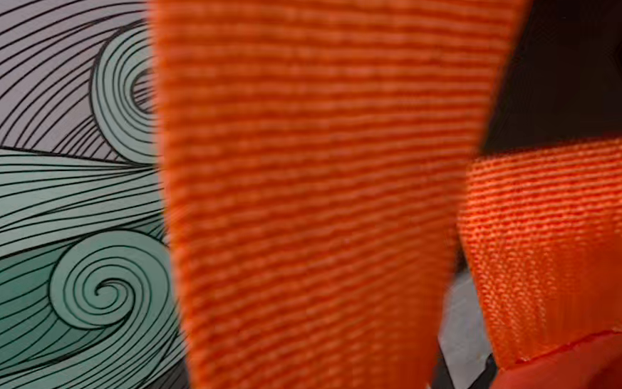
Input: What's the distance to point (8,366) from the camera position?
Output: about 58.2 centimetres
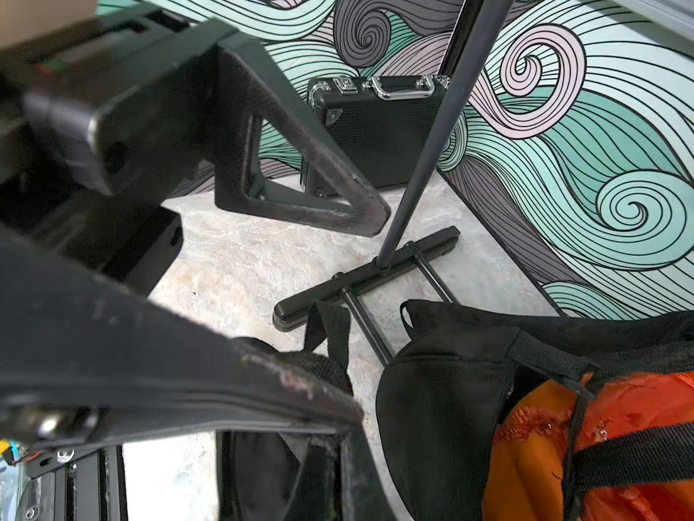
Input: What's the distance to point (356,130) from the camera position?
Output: about 49.7 centimetres
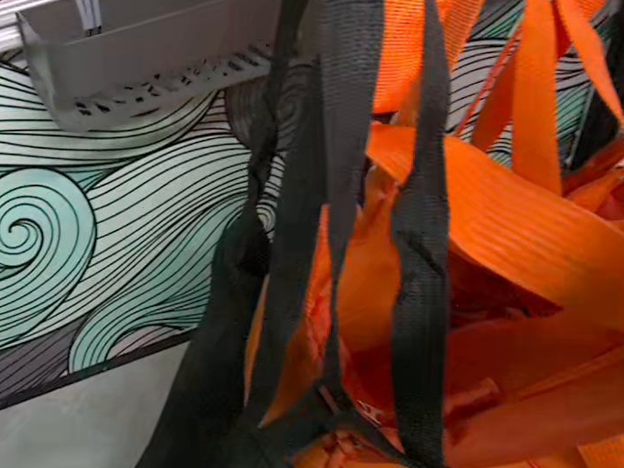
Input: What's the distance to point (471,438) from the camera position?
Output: about 32.6 centimetres
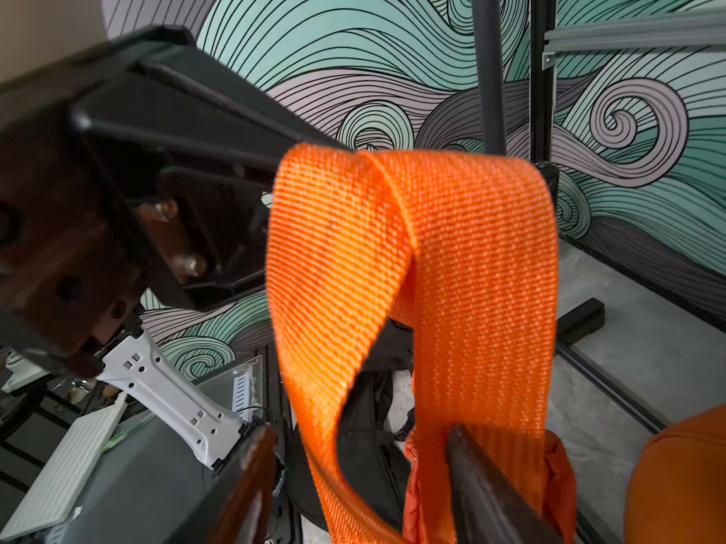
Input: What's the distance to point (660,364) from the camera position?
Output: about 48.2 centimetres
